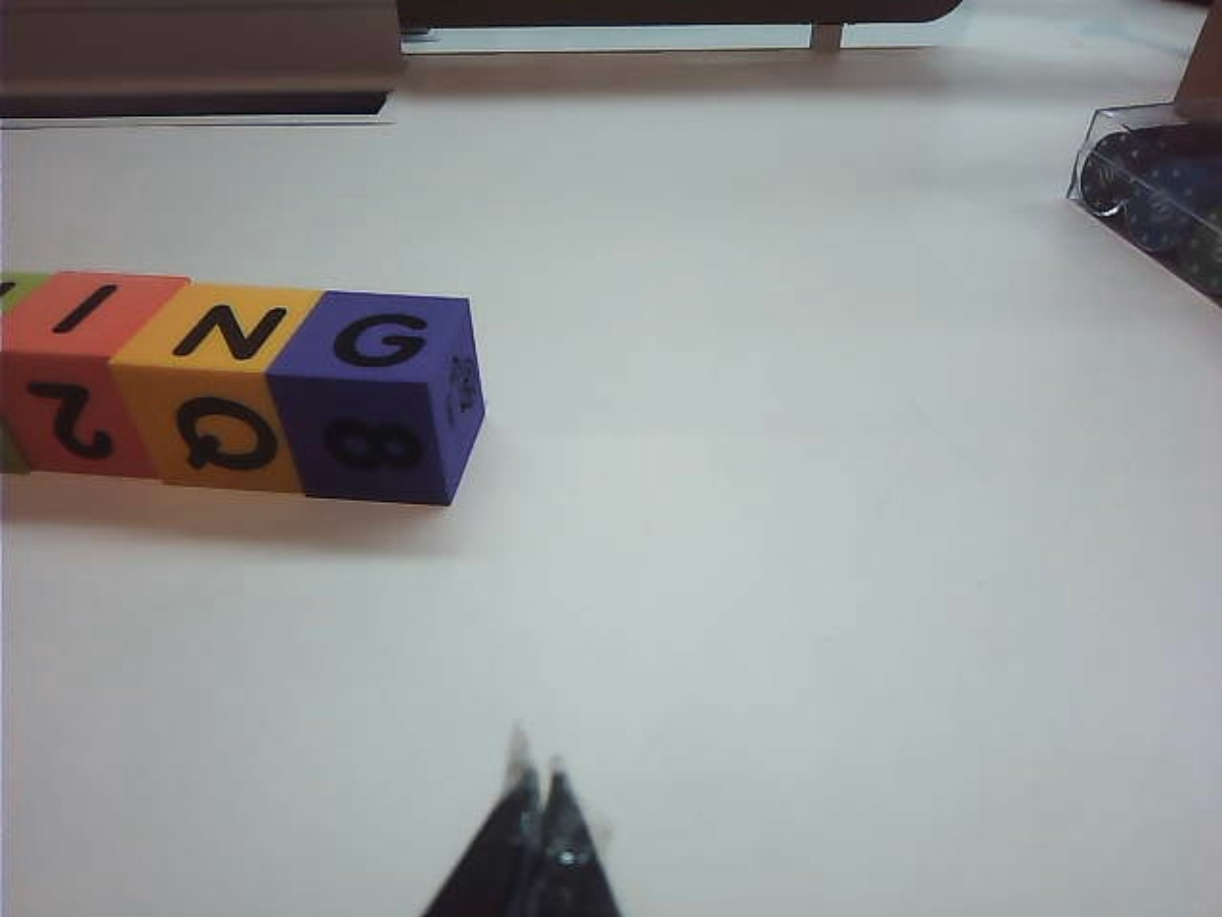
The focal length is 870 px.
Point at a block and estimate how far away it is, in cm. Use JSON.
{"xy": [375, 383], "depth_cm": 26.5}
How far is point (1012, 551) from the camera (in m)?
0.279
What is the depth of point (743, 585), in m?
0.268
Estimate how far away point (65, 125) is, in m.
0.584
